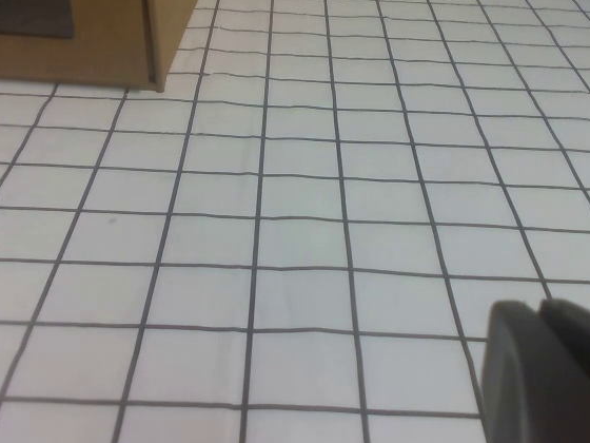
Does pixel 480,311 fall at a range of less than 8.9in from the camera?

no

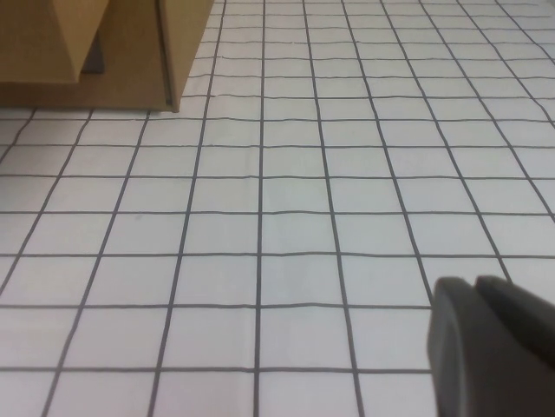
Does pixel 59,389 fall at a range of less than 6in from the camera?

no

